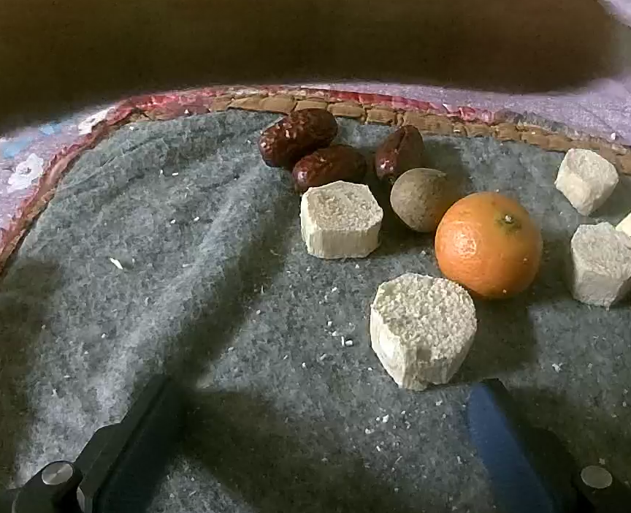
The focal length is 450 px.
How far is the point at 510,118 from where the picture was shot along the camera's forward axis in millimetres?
191

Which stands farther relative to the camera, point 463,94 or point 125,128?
point 463,94

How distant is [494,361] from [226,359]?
3.09 inches

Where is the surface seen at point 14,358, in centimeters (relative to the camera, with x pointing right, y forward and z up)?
(-10.1, 12.3, -3.3)

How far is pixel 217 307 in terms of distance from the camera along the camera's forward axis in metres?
0.135

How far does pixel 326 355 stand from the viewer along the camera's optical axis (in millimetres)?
126

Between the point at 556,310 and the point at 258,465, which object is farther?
the point at 556,310

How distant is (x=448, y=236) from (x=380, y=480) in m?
0.071

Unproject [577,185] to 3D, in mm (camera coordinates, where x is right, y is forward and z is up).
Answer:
(104, 156, 29)

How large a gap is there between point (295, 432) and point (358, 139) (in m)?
0.119

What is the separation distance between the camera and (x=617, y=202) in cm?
16.3

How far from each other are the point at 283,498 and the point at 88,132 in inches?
7.93

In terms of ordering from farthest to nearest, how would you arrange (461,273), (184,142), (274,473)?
(184,142)
(461,273)
(274,473)

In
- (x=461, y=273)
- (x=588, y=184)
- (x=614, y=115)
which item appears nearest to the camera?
(x=461, y=273)

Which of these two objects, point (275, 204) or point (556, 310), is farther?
point (275, 204)

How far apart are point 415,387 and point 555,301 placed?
2.38 inches

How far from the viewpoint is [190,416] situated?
0.374ft

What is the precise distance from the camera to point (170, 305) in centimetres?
13.5

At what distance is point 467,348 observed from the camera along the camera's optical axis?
0.113 m

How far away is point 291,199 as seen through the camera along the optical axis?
0.161 m

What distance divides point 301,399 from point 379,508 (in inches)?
1.43

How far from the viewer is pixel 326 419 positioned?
0.114 metres

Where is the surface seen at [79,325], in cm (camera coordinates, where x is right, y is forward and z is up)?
(-7.7, 13.2, -2.2)
